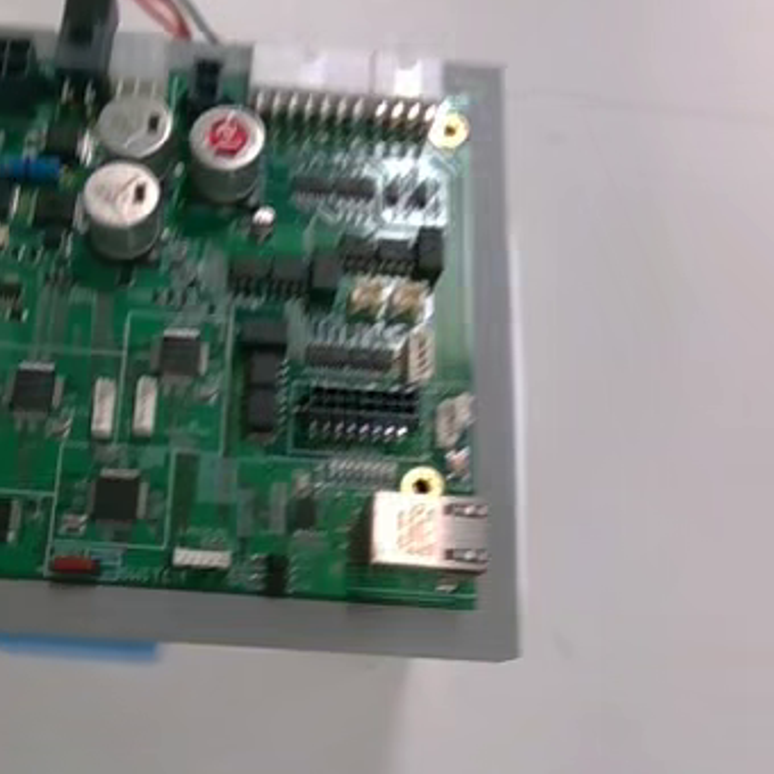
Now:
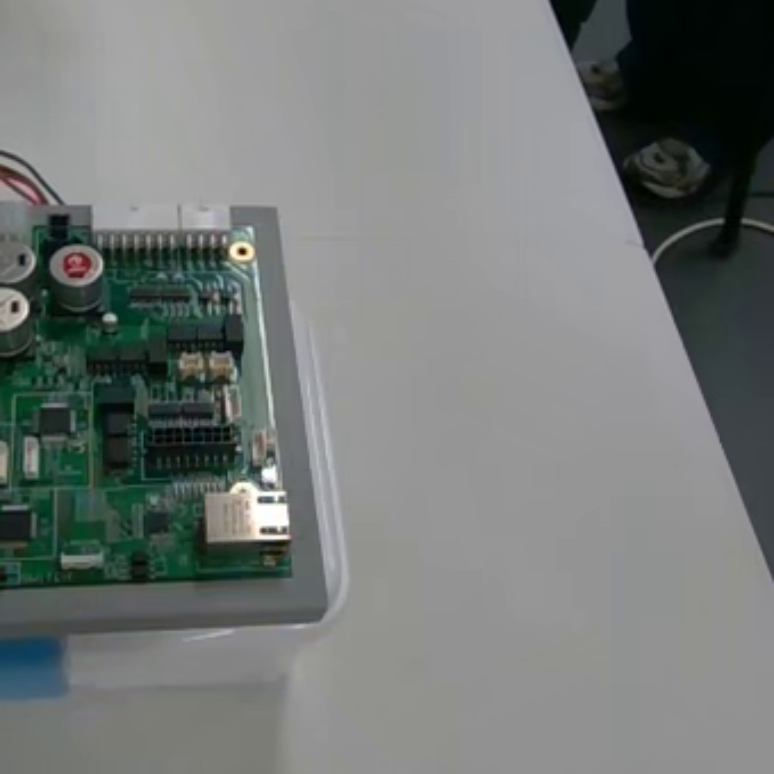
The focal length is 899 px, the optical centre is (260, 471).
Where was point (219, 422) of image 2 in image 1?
[399, 381]
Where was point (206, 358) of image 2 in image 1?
[388, 286]
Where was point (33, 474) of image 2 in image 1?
[145, 429]
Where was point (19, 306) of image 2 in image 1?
[145, 192]
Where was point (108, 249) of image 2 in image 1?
[269, 112]
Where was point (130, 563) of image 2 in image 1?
[265, 568]
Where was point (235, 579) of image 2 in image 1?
[400, 605]
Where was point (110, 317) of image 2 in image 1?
[264, 213]
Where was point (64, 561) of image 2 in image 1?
[178, 555]
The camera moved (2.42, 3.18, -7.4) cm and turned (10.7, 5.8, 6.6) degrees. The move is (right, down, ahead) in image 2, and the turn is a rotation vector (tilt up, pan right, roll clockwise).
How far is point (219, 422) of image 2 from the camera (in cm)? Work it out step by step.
Same point in image 1: (399, 381)
Lens distortion: small
Corrected for the turn = (399, 381) rotated by (-10.7, -5.8, -6.6) degrees = (305, 539)
Shift in y = 539 - 422 = 117 px
Pixels from centre = 539 - 471 = 68 px
Depth = (focal length * move down - pixels from centre * move ahead) / shift = (899 * 3.18 - 68 * (-7.4)) / 117 = (2858.82 - (-503.2)) / 117 = 3362.02 / 117 = 28.7 cm
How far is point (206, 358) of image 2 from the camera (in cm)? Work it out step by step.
Same point in image 1: (388, 286)
Lens distortion: small
Corrected for the turn = (388, 286) rotated by (-10.7, -5.8, -6.6) degrees = (282, 449)
Shift in y = 449 - 358 = 91 px
Pixels from centre = 449 - 471 = -22 px
Depth = (focal length * move down - pixels from centre * move ahead) / shift = (899 * 3.18 - (-22) * (-7.4)) / 91 = (2858.82 - 162.8) / 91 = 2696.02 / 91 = 29.6 cm
